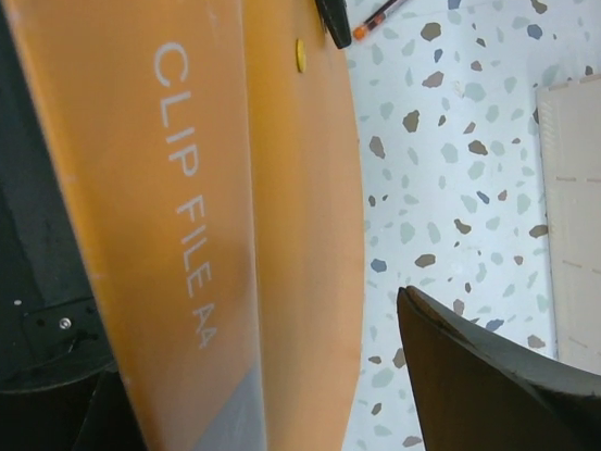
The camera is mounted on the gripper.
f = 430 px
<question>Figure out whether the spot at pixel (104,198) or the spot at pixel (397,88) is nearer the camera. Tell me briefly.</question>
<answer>The spot at pixel (104,198), it seems.</answer>
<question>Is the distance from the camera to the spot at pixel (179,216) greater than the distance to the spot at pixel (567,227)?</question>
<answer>no</answer>
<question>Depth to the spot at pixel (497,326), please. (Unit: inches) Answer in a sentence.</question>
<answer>The spot at pixel (497,326) sits about 16.6 in away.</answer>
